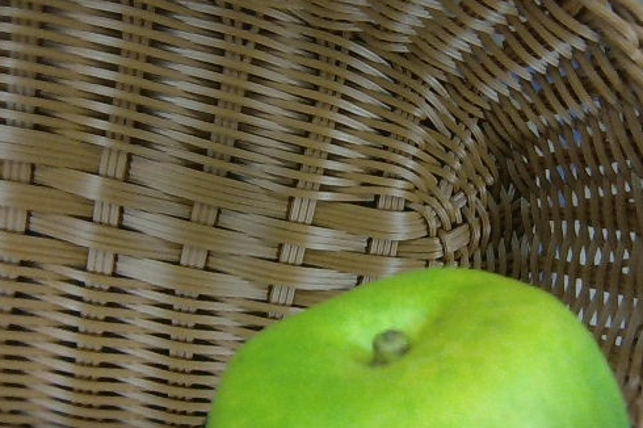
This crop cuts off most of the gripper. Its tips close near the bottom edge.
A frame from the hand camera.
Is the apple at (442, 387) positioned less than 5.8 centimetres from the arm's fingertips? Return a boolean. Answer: true
